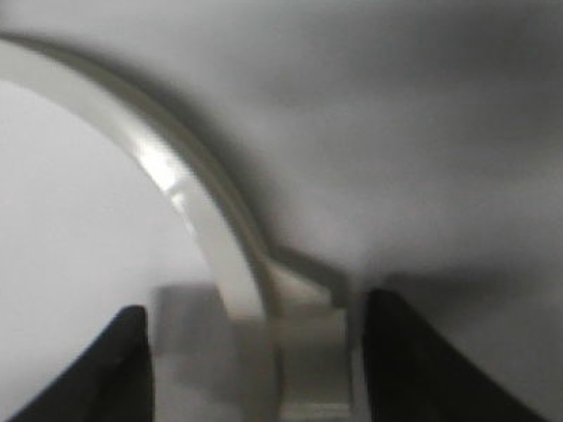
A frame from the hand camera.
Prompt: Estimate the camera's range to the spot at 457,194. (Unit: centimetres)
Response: 12.1 cm or so.

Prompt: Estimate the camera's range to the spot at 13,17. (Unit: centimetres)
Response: 12.3 cm or so.

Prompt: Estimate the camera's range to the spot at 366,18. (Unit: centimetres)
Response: 11.8 cm or so.

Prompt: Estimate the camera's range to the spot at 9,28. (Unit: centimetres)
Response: 12.3 cm or so.

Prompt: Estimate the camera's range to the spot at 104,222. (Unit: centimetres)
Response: 12.9 cm or so.

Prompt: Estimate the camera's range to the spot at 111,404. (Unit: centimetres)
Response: 8.6 cm or so.

